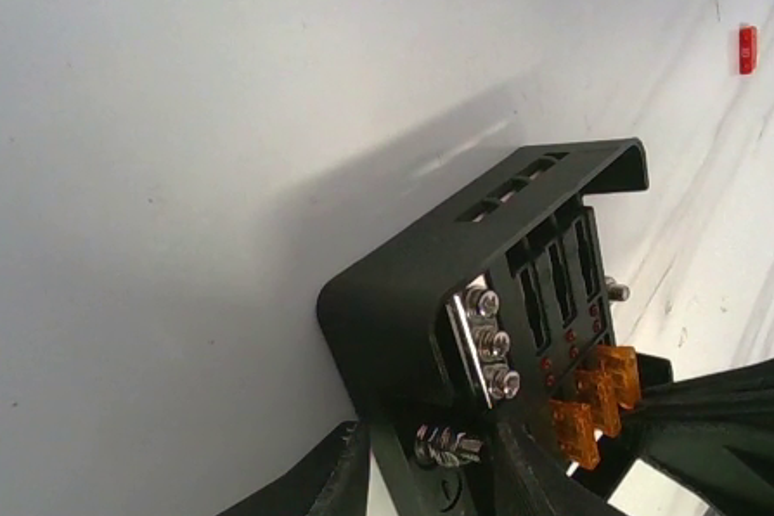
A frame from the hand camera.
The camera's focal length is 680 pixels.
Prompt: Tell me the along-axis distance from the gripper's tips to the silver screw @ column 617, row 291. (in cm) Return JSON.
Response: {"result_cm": 4.5}

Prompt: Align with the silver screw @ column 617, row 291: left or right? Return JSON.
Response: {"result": "right"}

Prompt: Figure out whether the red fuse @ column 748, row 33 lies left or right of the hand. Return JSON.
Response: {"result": "right"}

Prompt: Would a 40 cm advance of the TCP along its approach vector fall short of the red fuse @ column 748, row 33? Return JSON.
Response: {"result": false}

